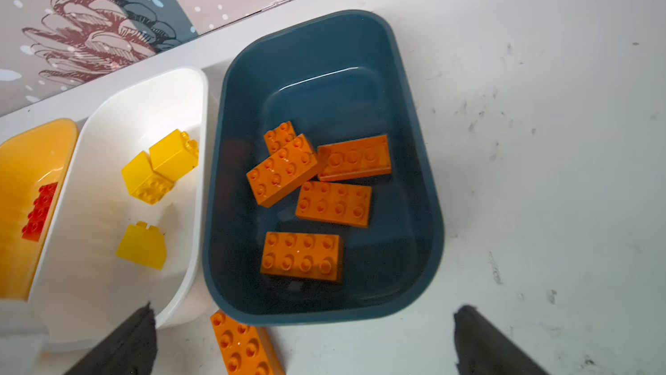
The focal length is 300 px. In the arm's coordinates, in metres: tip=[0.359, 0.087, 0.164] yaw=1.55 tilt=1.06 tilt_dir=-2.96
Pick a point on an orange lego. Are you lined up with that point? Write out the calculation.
Orange lego: at (248, 353)
Where the gripper would land if lowered straight down: (376, 341)
Error right in the image ≈ -0.090 m
Error up in the image ≈ -0.008 m
Image right, in the arm's axes = (cos(yaw), sin(yaw)) = (cos(1.55), sin(1.55)) = (0.021, 1.000)
Image up, in the arm's axes = (-sin(yaw), cos(yaw)) = (-1.000, 0.021)
Move = error right × image right + error up × image up = -0.090 × (0.021, 1.000) + (-0.008) × (-1.000, 0.021) = (0.006, -0.090) m
Goal = tip + move = (0.359, 0.087) + (0.006, -0.090) = (0.365, -0.003) m
Distance to move = √(0.006² + (-0.090)²) = 0.090 m
Lined up (within 0.02 m)? 0.090 ≥ 0.02, so no
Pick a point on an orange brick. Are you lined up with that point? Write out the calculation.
Orange brick: at (296, 255)
Where the gripper would land if lowered straight down: (376, 341)
Error right in the image ≈ -0.053 m
Error up in the image ≈ 0.054 m
Image right, in the arm's axes = (cos(yaw), sin(yaw)) = (cos(1.55), sin(1.55)) = (0.021, 1.000)
Image up, in the arm's axes = (-sin(yaw), cos(yaw)) = (-1.000, 0.021)
Move = error right × image right + error up × image up = -0.053 × (0.021, 1.000) + 0.054 × (-1.000, 0.021) = (-0.055, -0.052) m
Goal = tip + move = (0.359, 0.087) + (-0.055, -0.052) = (0.304, 0.035) m
Distance to move = √((-0.055)² + (-0.052)²) = 0.076 m
Lined up (within 0.02 m)? 0.076 ≥ 0.02, so no
